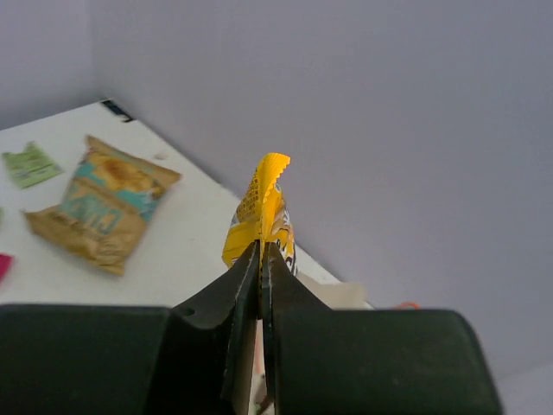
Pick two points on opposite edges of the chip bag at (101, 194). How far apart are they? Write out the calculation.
Real span ≈ 22.6 cm
Edges: (69, 250), (126, 154)
Apparent span = sqrt((126 - 69)^2 + (250 - 154)^2) = 112 px
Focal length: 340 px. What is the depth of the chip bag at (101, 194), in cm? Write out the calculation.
Depth = focal length * real span / apparent span = 340 * 22.6 / 112 = 68.6 cm
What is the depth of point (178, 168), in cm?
85.8
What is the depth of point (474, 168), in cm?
50.4
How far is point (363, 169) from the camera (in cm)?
61.5
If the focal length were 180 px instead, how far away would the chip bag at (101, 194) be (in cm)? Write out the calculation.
Depth = focal length * real span / apparent span = 180 * 22.6 / 112 = 36.3 cm
